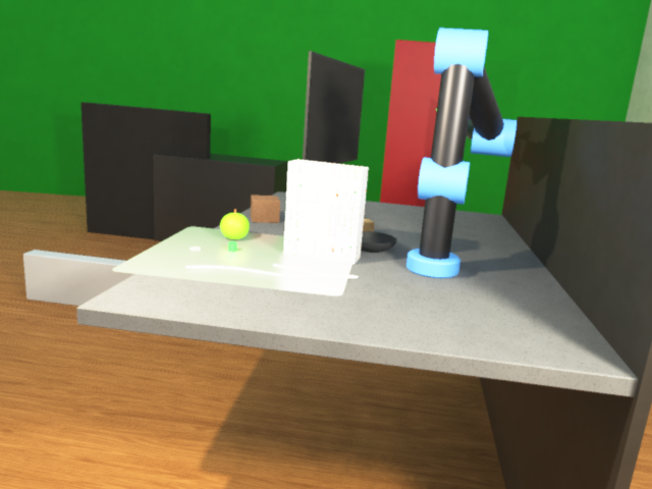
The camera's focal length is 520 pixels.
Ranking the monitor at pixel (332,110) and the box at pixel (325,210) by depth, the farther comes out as the monitor.
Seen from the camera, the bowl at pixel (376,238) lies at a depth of 1284 mm.
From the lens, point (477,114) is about 1113 mm away.
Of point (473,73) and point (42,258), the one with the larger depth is point (42,258).
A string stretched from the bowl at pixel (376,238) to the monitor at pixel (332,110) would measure 521 mm.
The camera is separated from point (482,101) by 1080 mm.
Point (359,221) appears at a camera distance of 1105 mm.
